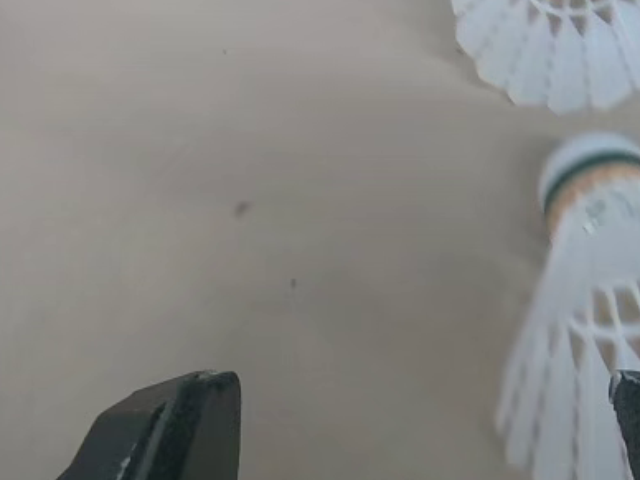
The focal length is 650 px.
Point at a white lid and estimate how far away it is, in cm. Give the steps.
Location: (601, 145)
Edge pixels: (540, 179), (637, 145)
Apparent size = √((637 - 540)² + (179 - 145)²) = 103 px
Real size ≈ 2.3 cm
Depth = focal length · real size / apparent size = 650 · 2.3 / 103 = 14.5 cm
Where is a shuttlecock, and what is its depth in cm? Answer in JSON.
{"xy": [571, 22], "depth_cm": 16.4}
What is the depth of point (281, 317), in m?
0.143
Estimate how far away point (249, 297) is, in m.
0.148
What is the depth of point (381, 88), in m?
0.182
